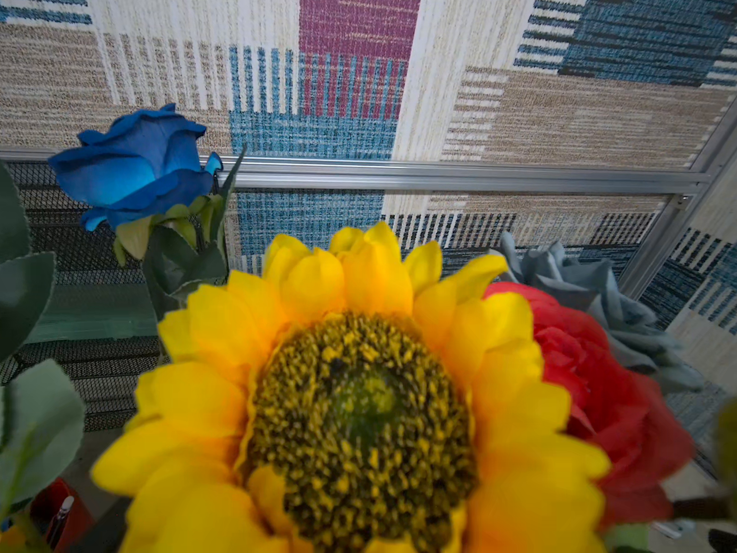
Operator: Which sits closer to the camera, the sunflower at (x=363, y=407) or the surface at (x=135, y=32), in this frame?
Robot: the sunflower at (x=363, y=407)
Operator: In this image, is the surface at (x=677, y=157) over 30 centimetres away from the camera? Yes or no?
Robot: yes
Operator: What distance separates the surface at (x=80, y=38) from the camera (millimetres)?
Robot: 267 millimetres
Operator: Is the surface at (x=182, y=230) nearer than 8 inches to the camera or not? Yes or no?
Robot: yes
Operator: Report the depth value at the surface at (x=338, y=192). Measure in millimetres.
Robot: 440 millimetres
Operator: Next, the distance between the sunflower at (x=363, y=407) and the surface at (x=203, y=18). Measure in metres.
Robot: 0.39 metres
